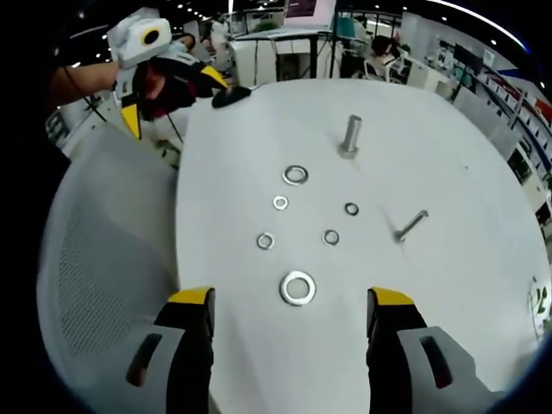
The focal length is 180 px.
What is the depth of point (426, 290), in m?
0.15
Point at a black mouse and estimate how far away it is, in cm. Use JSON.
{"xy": [230, 95], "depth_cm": 37.5}
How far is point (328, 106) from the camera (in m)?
0.35
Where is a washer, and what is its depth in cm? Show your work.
Pixel: (294, 275)
Endpoints: (279, 288), (316, 288)
Apparent span = 316 - 279 = 37 px
True span ≈ 3.5 cm
Depth = focal length · true span / apparent span = 180 · 3.5 / 37 = 17.0 cm
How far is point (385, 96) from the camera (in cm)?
41.6
